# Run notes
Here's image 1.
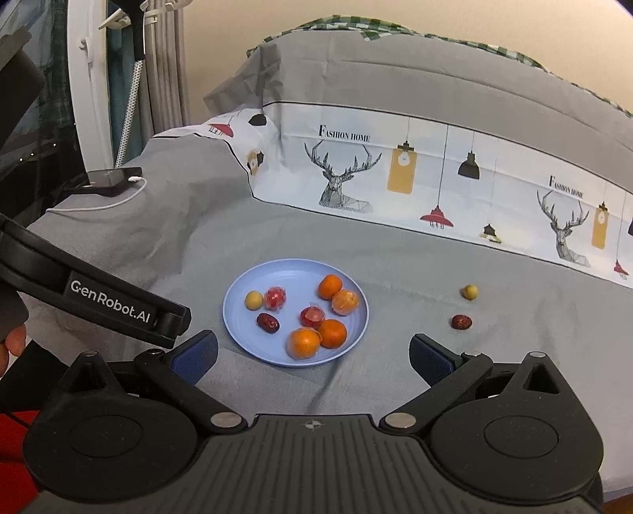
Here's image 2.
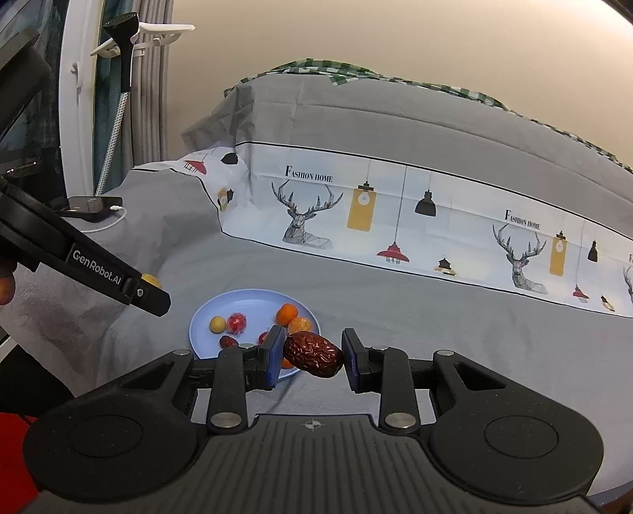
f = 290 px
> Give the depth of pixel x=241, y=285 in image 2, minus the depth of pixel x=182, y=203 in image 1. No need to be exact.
4 inches
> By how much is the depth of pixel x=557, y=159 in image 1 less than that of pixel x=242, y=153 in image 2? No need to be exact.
10 inches
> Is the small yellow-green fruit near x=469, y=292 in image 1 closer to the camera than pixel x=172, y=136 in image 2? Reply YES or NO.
YES
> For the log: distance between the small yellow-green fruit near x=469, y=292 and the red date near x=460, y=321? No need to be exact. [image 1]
Around 3 inches
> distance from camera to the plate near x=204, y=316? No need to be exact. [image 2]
Around 17 inches
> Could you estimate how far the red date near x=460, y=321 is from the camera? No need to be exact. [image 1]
Around 15 inches
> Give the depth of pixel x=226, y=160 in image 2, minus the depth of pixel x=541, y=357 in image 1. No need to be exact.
27 inches
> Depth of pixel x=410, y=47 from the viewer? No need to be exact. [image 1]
Around 22 inches
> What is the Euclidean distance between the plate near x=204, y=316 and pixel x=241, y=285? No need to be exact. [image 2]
Around 5 inches
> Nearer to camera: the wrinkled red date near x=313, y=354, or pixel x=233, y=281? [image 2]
The wrinkled red date near x=313, y=354
